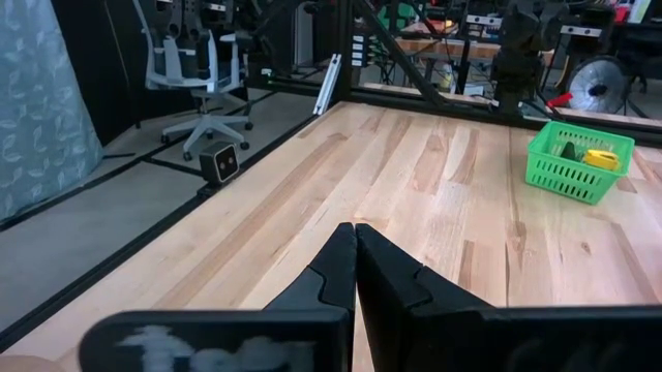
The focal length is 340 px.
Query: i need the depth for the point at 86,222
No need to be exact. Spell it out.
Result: One hundred seventy-two centimetres
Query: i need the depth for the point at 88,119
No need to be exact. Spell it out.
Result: Two hundred sixteen centimetres
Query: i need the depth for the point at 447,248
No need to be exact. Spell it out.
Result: Thirty-seven centimetres
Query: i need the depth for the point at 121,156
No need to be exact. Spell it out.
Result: Two hundred thirty-seven centimetres
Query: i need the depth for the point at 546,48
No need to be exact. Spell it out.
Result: Forty-five centimetres
